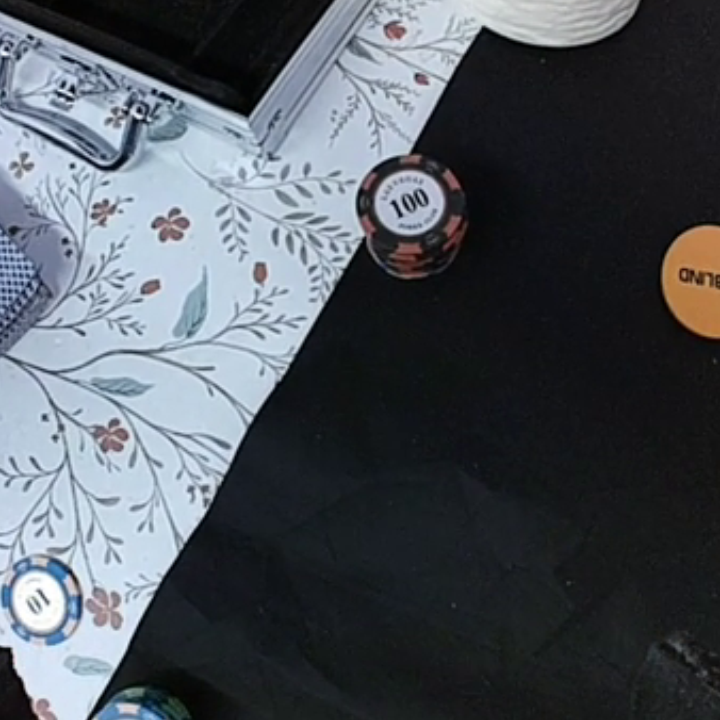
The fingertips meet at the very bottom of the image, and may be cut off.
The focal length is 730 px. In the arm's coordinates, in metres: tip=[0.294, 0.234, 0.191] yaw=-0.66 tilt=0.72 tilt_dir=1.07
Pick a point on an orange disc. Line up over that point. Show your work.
Orange disc: at (714, 286)
Spot straight below the gripper: (397, 579)
Gap right in the image ≈ 0.138 m
Gap up in the image ≈ 0.108 m
Image right, in the arm's axes = (cos(yaw), sin(yaw)) = (cos(-0.66), sin(-0.66)) = (0.790, -0.613)
Image up, in the arm's axes = (-sin(yaw), cos(yaw)) = (0.613, 0.790)
Move = gap right × image right + gap up × image up = 0.138 × (0.790, -0.613) + 0.108 × (0.613, 0.790) = (0.175, 0.001) m
New position = tip + move = (0.294, 0.234) + (0.175, 0.001) = (0.469, 0.235) m
Length of the move = √(0.175² + 0.001²) = 0.175 m
Already lined up (within 0.02 m)? 0.175 ≥ 0.02, so no
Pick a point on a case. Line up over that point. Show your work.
Case: at (160, 24)
Spot straight below the gripper: (397, 579)
Gap right in the image ≈ -0.105 m
Gap up in the image ≈ 0.261 m
Image right, in the arm's axes = (cos(yaw), sin(yaw)) = (cos(-0.66), sin(-0.66)) = (0.790, -0.613)
Image up, in the arm's axes = (-sin(yaw), cos(yaw)) = (0.613, 0.790)
Move = gap right × image right + gap up × image up = -0.105 × (0.790, -0.613) + 0.261 × (0.613, 0.790) = (0.077, 0.271) m
New position = tip + move = (0.294, 0.234) + (0.077, 0.271) = (0.371, 0.505) m
Length of the move = √(0.077² + 0.271²) = 0.282 m
Already lined up (within 0.02 m)? 0.282 ≥ 0.02, so no
